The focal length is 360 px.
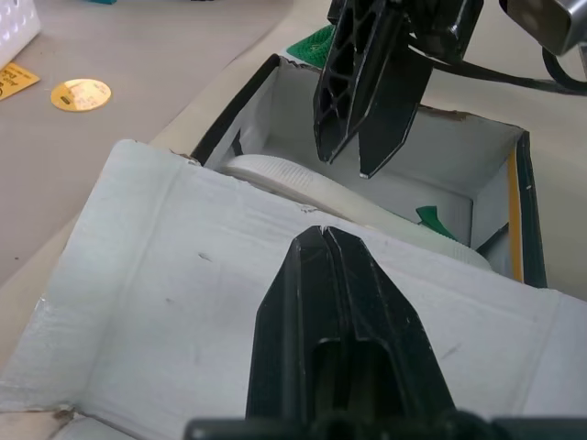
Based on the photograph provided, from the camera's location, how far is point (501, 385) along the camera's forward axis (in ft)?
0.425

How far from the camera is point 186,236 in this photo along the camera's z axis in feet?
0.480

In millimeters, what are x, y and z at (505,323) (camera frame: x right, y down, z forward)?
(78, 38, 132)

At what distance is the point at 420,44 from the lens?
0.147 metres

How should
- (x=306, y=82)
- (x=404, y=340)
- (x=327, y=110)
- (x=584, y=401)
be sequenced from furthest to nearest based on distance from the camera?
(x=306, y=82)
(x=327, y=110)
(x=584, y=401)
(x=404, y=340)

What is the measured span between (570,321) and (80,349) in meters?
0.190

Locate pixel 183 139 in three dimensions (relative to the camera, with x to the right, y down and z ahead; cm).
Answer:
(-7.5, -5.6, 24.7)

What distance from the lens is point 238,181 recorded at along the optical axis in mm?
147

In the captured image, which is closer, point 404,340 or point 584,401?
point 404,340

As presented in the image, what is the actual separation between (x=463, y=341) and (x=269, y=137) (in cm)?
18.8

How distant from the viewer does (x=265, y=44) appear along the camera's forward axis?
34.6cm

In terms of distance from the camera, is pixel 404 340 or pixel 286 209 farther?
pixel 286 209

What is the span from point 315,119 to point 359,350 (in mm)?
145

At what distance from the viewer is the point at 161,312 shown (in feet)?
0.474

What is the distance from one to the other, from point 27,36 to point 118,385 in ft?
0.963

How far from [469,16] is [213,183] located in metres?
0.118

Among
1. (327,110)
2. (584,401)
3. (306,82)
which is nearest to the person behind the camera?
(584,401)

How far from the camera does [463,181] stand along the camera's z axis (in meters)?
0.250

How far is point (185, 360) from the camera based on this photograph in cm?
14.4

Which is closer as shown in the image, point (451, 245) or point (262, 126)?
point (451, 245)

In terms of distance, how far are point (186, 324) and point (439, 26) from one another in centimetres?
15.3

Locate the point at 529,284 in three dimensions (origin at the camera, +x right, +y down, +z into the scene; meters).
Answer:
(0.096, 0.026, 0.145)

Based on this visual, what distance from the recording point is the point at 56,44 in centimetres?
30.0
